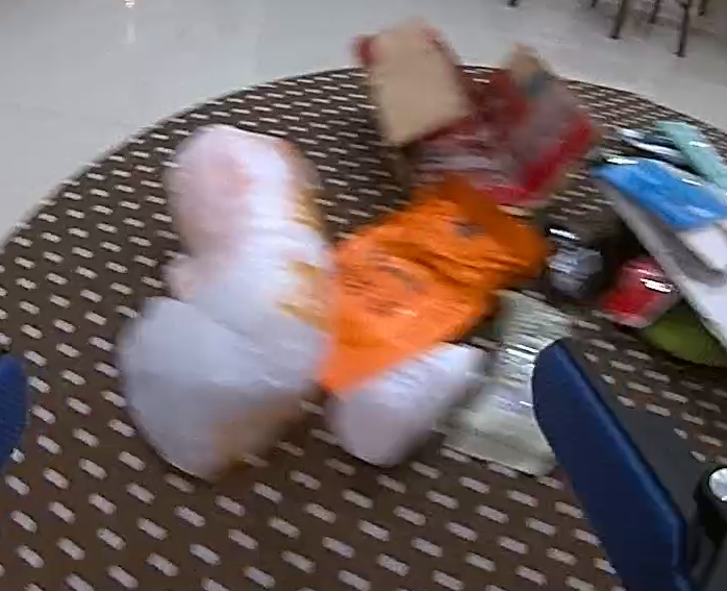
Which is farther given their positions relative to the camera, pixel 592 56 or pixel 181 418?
pixel 592 56

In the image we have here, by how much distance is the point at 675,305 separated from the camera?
0.809 ft

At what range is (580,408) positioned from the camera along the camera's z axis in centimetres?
10.1

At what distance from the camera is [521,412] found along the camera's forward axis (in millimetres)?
220

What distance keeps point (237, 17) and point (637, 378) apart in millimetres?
2302

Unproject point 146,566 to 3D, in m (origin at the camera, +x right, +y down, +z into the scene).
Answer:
(-0.057, 0.078, 0.162)

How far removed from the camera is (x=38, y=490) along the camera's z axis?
0.17 metres

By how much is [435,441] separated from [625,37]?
3.11 metres

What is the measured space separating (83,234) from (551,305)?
0.654 feet

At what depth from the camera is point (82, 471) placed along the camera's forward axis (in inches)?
7.00

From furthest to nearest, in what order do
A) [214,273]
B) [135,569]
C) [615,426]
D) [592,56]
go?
[592,56] > [214,273] > [135,569] > [615,426]

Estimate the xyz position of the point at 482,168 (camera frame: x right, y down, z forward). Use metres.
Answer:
(0.059, -0.060, 0.305)

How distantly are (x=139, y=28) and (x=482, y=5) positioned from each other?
61.49 inches

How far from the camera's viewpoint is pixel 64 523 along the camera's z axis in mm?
164

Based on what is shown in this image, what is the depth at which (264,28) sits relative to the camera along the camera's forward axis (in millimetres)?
2145

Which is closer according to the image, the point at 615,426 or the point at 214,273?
the point at 615,426

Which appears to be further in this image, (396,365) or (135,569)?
(396,365)

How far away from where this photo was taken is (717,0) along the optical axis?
3181mm

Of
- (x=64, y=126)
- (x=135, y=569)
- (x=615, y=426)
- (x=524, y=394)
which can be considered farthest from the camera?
(x=64, y=126)

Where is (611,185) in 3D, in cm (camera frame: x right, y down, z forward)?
(11.4, -4.6, 27.6)

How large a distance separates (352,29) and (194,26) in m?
0.59

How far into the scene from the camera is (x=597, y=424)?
0.311 ft

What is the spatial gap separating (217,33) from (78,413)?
6.986 feet
